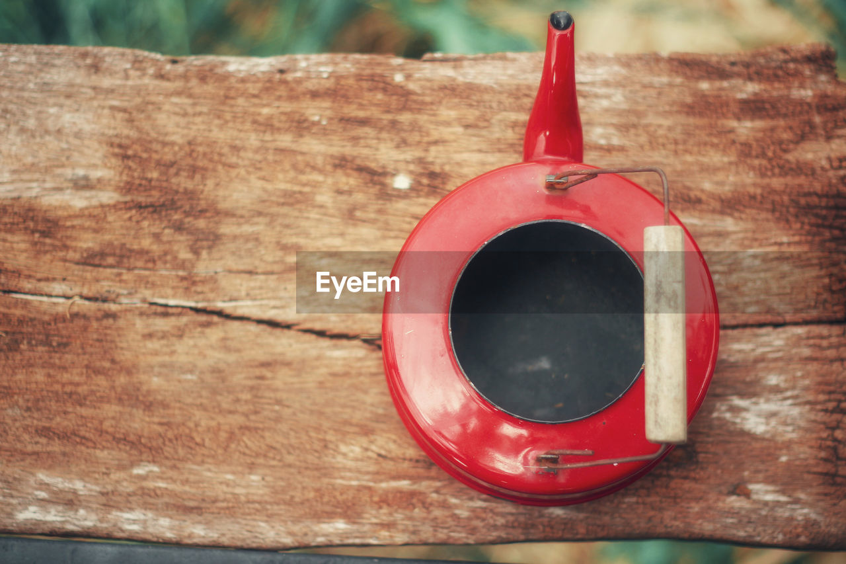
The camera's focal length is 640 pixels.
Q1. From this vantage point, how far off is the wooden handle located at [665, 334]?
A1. Approx. 280 mm.

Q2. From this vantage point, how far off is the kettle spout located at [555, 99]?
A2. Approx. 348 mm.

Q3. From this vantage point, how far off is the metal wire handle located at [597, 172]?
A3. Approx. 334 mm.

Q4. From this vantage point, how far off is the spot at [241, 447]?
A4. Approx. 427 mm.

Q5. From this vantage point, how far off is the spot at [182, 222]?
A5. Approx. 445 mm.

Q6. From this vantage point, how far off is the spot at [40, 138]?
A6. Approx. 456 mm.

